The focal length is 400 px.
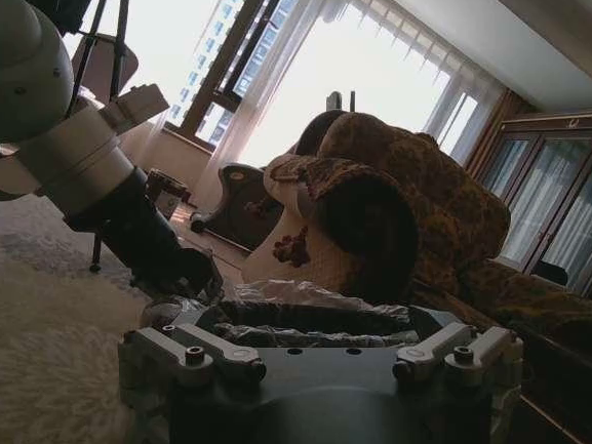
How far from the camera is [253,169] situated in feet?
8.269

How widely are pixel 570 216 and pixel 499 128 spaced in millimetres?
1314

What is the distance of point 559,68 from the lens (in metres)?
2.960

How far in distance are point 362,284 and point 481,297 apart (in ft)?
2.579

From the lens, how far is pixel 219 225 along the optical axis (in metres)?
2.607

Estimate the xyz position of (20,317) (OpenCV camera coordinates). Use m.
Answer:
(-0.598, 0.207, 0.859)

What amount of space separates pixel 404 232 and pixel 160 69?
2.759 metres

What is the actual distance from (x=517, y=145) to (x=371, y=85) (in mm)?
1342

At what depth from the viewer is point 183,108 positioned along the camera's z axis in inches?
127.99

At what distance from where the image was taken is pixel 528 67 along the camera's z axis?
315.2cm

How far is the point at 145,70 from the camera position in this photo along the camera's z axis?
3.064 metres

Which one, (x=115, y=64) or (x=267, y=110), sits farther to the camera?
(x=267, y=110)

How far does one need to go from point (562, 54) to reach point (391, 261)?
272.7cm

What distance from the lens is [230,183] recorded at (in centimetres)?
256.2

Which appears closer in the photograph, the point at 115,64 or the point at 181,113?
the point at 115,64

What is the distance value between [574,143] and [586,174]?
328mm

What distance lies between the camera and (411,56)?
3485mm

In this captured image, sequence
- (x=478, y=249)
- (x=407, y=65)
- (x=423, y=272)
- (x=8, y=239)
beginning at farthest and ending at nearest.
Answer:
(x=407, y=65) → (x=478, y=249) → (x=423, y=272) → (x=8, y=239)

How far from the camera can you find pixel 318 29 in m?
3.270

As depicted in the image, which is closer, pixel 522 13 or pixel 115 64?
pixel 115 64

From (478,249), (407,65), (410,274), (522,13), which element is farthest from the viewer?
(407,65)

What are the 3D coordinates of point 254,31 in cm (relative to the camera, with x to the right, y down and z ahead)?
(-33.1, -153.7, 320.7)

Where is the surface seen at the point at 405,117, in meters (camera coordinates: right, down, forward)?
(0.981, -0.938, 3.584)
